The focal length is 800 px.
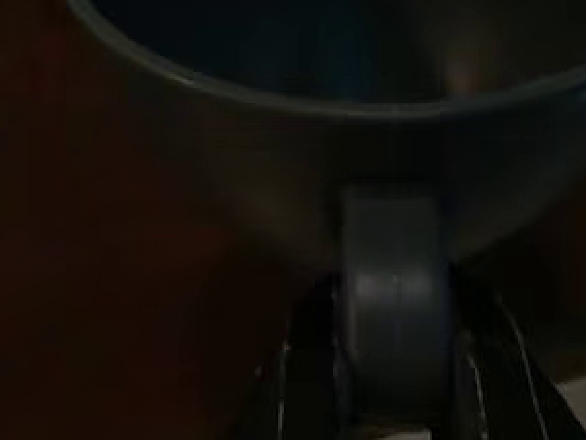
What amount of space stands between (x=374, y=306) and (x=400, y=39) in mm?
100

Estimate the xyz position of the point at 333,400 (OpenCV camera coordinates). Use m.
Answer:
(0.004, 0.018, 0.080)

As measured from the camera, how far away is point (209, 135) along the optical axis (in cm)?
10.1

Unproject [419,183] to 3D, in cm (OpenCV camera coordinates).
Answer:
(1.6, -0.5, 9.8)

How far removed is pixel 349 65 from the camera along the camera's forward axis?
175 mm

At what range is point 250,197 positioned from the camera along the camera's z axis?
11.1cm

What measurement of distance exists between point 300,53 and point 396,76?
0.022m

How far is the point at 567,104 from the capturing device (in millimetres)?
92

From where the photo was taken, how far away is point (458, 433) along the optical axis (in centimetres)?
7.9

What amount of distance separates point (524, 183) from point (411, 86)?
0.075 m

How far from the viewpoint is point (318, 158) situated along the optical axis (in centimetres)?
9.7

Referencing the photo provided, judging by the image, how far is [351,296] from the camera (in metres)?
0.087

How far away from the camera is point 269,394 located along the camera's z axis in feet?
0.264

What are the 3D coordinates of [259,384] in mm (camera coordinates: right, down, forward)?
(-3, 17, 83)

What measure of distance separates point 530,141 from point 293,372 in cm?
4.0

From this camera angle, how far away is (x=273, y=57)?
0.171m
